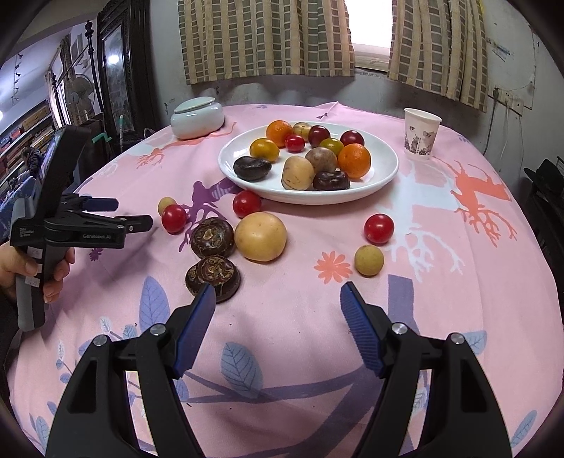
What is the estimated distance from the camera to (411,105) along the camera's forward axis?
0.73 metres

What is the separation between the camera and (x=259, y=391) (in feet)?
0.37

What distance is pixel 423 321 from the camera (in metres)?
0.13

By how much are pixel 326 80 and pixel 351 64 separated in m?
0.15

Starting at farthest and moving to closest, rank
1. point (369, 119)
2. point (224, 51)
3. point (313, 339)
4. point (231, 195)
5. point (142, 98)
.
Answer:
point (142, 98)
point (224, 51)
point (369, 119)
point (231, 195)
point (313, 339)

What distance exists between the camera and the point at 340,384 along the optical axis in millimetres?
110

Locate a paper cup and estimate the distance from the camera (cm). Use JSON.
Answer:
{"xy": [421, 134], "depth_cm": 28.3}

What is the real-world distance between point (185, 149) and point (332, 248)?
0.37 m

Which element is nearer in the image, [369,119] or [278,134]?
[278,134]

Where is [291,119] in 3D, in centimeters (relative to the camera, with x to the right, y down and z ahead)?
(2.8, -25.8, 46.2)

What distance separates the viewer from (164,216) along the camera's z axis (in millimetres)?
217

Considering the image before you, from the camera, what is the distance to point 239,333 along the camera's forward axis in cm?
14.4

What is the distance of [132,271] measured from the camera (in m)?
0.19

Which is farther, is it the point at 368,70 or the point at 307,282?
the point at 368,70

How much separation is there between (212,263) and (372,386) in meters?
0.15

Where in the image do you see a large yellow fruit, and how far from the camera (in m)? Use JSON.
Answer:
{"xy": [261, 236], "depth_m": 0.178}

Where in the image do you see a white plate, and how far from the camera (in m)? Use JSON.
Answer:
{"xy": [317, 197], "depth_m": 0.202}

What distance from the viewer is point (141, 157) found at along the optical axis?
1.338 feet

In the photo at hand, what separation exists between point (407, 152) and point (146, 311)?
1.456ft

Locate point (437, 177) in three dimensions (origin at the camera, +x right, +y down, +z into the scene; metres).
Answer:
(0.243, -0.080, 0.262)
